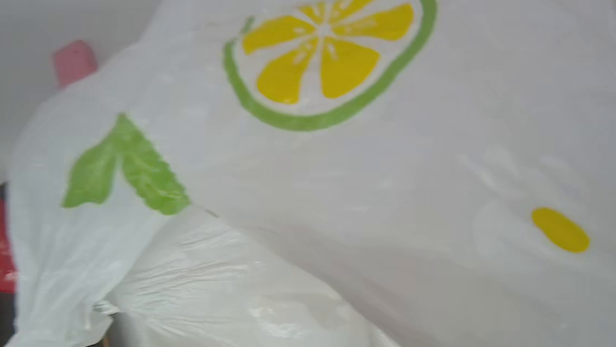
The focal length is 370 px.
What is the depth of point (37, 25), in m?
0.35
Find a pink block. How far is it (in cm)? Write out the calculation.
Position in the image: (72, 59)
Edge pixels: (55, 71), (93, 52)
Apparent span = √((93 - 55)² + (71 - 52)²) = 42 px
True span ≈ 3.8 cm
Depth = focal length × true span / apparent span = 370 × 3.8 / 42 = 33.5 cm
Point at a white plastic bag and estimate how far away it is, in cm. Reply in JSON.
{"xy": [382, 84], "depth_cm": 14.7}
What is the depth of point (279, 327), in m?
0.23
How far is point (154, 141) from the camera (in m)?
0.14
